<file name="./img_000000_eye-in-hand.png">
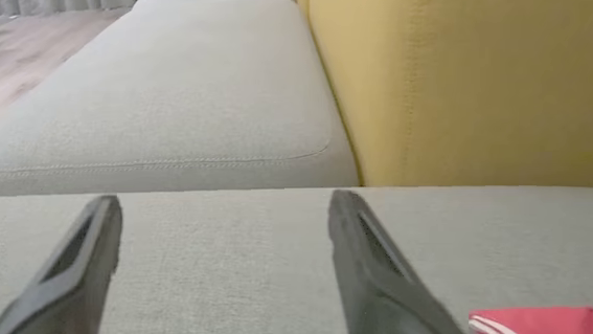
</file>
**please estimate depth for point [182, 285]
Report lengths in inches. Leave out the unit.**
13.7

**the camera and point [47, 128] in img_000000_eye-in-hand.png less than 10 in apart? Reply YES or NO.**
NO

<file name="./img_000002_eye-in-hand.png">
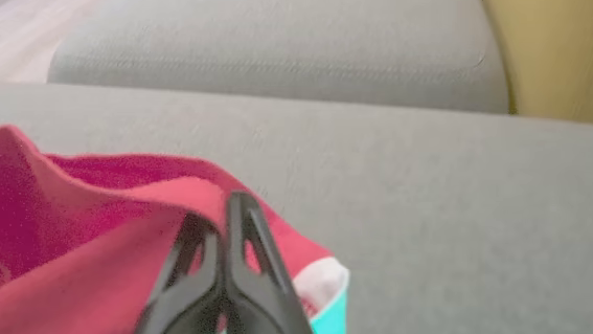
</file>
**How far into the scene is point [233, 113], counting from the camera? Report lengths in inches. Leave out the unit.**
16.0

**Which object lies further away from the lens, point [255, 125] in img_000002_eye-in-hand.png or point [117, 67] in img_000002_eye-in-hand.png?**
point [117, 67] in img_000002_eye-in-hand.png

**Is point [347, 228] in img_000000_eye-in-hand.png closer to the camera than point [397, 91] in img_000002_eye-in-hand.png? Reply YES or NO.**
YES

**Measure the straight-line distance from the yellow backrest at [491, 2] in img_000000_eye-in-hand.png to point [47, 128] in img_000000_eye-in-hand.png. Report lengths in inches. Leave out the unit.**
22.3

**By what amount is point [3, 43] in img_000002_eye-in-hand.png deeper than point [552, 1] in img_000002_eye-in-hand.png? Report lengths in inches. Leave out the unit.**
37.9

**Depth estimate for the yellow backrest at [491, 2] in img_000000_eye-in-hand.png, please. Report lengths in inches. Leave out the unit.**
20.4

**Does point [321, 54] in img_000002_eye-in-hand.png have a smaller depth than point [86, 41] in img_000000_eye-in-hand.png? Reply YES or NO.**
YES

